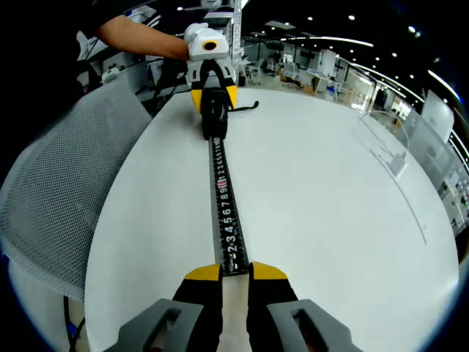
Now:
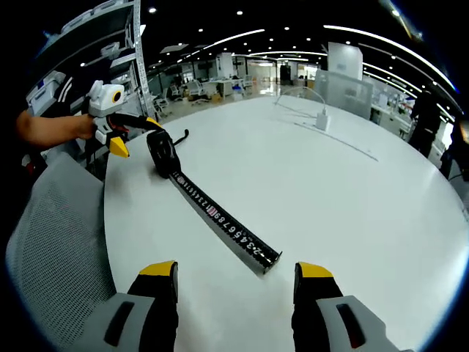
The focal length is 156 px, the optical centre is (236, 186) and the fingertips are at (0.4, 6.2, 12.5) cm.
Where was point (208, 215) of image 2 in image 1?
[215, 186]
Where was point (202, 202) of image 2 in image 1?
[219, 170]
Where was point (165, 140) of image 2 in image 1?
[219, 100]
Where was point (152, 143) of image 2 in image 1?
[204, 98]
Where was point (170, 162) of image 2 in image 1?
[217, 124]
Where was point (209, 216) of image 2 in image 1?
[216, 187]
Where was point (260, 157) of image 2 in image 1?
[315, 166]
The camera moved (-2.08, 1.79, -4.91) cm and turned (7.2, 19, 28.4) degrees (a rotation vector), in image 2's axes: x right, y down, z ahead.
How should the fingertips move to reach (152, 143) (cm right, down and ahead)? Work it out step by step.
Same point in image 1: (204, 98)
Lens distortion: too large to triangulate
Depth by eye: about 26.2 cm
Right of the camera: about -16.4 cm
Down from the camera: about -8.4 cm
From the fingertips = (right, down, depth) - fingertips = (-16.4, -8.4, 26.2) - (0.4, 6.2, 12.5) = (-16.8, -14.6, 13.7) cm
If I closed now, would that point be between the fingertips? no
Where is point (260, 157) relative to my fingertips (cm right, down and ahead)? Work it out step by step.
Same point in image 1: (315, 166)
Lens distortion: too large to triangulate
Depth by eye: about 31.1 cm
Right of the camera: about 4.9 cm
Down from the camera: about -5.9 cm
From the fingertips = (right, down, depth) - fingertips = (4.9, -5.9, 31.1) - (0.4, 6.2, 12.5) = (4.5, -12.1, 18.6) cm
If I closed now, would that point be between the fingertips? no
